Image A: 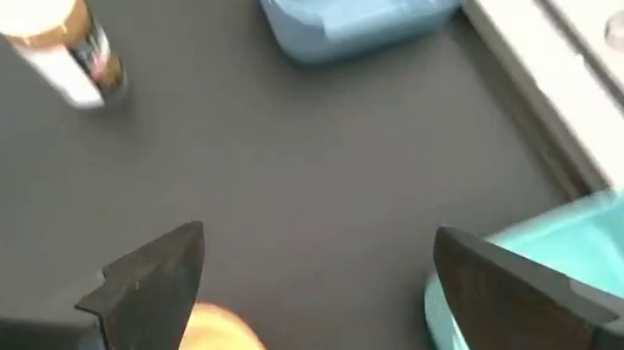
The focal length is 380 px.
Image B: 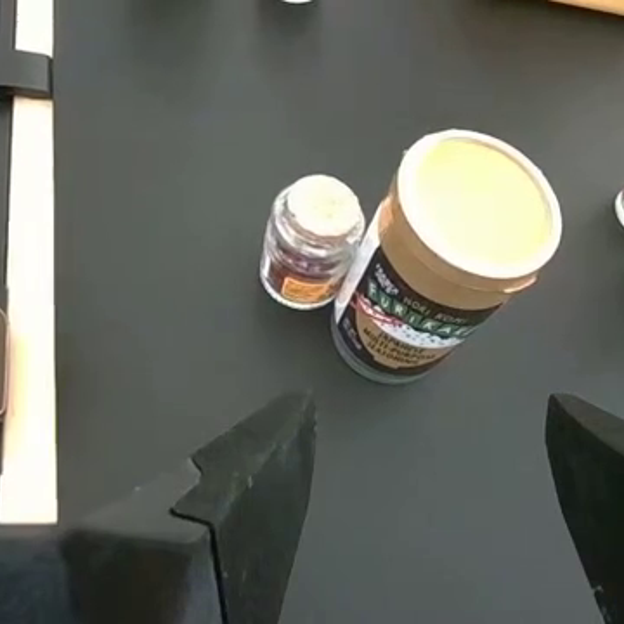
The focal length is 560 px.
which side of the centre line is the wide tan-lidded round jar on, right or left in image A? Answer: left
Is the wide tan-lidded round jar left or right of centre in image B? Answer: right
